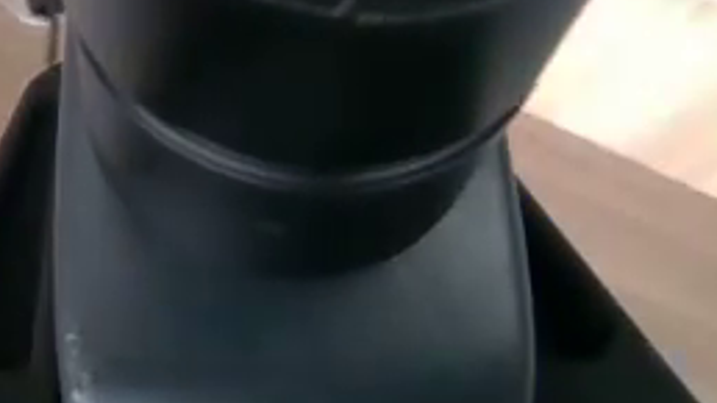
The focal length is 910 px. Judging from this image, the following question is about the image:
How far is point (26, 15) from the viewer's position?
0.477 metres

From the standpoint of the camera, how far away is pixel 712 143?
639mm

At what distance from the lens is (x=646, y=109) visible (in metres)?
0.621

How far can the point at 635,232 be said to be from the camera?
64.8cm

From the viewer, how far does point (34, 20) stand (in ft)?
1.567

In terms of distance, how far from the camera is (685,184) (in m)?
0.685
